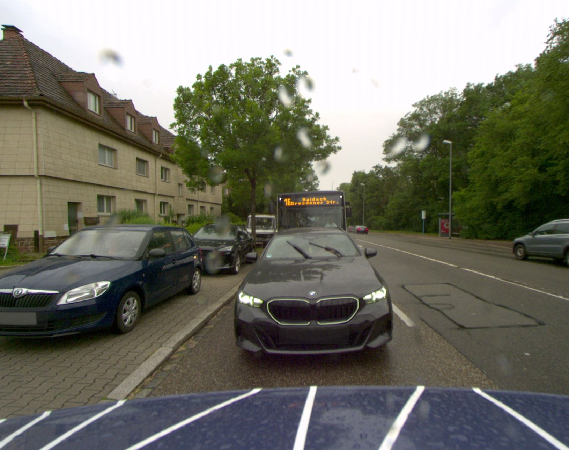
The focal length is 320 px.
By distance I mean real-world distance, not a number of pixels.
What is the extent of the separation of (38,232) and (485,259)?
18.8m

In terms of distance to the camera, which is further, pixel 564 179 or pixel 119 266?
pixel 564 179

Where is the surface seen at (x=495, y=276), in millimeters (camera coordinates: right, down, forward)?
(6219, 1514, 8717)

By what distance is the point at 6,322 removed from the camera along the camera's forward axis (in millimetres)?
3701

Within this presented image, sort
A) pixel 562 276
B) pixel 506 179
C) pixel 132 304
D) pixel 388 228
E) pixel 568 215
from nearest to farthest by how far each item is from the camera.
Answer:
pixel 132 304
pixel 562 276
pixel 568 215
pixel 506 179
pixel 388 228

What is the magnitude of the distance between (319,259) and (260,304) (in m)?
2.30

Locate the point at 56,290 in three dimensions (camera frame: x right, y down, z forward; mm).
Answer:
(-2676, 783, 4068)

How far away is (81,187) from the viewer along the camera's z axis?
16.3 m

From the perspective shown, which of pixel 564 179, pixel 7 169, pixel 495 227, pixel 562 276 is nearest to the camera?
pixel 562 276

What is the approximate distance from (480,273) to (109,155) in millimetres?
18987

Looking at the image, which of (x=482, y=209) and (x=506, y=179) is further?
(x=482, y=209)

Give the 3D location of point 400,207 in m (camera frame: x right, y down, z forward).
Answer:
(20.03, -3.04, 52.17)

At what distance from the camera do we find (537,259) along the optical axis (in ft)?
37.0

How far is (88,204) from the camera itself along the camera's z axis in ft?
55.0

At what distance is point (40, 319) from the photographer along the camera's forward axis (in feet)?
12.4

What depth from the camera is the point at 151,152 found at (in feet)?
74.2

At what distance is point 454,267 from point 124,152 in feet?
61.0

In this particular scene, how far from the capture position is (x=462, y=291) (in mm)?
7067

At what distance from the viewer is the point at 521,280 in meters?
8.14

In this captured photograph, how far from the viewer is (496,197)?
84.1 feet

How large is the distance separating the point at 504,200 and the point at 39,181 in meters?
30.4

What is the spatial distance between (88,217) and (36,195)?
298 centimetres

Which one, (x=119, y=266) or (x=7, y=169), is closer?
(x=119, y=266)
